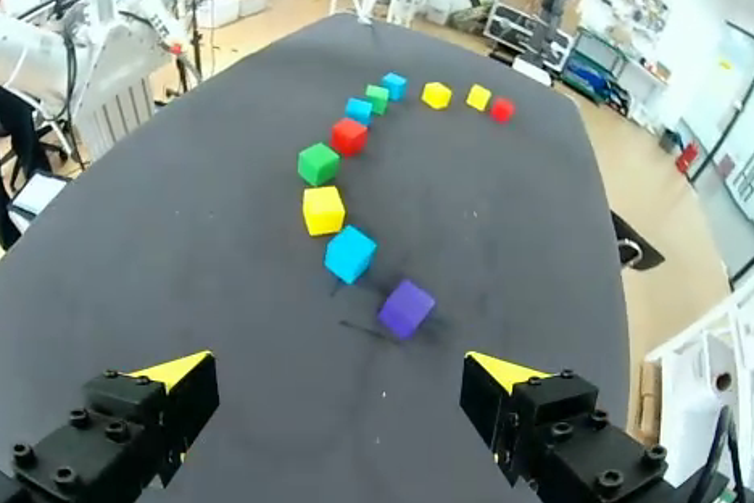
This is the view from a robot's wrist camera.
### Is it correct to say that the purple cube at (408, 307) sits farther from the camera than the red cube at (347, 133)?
no

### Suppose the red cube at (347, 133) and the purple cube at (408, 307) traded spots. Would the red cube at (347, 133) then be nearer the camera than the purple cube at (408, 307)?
yes

